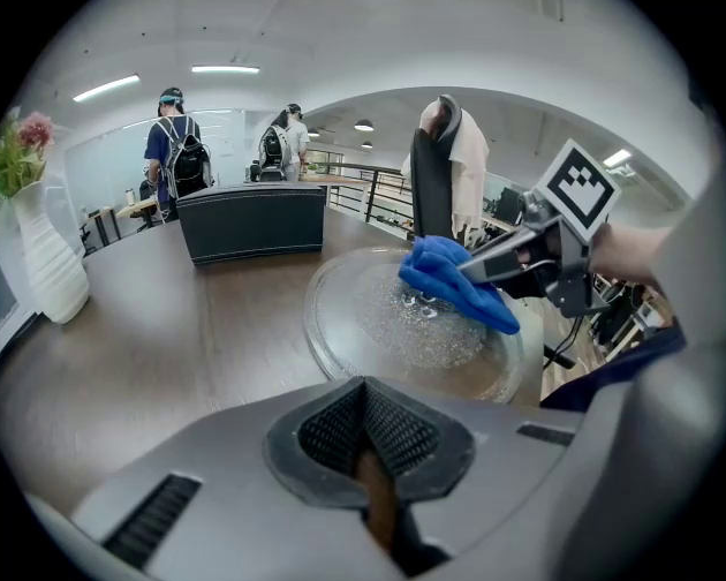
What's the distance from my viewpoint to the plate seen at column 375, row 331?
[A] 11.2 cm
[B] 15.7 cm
B
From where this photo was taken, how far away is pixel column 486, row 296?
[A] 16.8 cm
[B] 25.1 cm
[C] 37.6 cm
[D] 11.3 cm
A
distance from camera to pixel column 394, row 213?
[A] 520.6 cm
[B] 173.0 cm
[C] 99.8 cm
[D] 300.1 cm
D
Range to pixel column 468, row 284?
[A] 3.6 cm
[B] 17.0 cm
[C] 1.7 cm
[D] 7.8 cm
B
